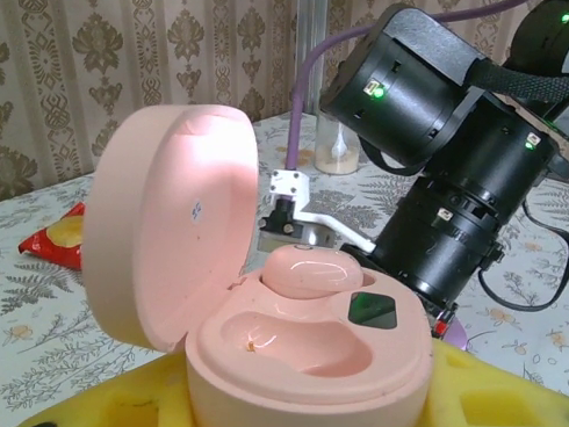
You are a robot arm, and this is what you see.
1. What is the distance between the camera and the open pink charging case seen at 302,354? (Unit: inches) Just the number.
2.9
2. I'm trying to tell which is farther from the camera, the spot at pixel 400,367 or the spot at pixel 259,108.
spot at pixel 259,108
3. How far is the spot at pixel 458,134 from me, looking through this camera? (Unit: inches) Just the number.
9.4
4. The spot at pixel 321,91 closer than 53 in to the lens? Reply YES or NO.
YES
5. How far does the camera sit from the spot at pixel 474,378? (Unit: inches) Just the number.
2.8
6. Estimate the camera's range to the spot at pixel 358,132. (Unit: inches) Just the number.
9.4
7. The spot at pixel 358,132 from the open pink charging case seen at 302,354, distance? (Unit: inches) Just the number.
7.1
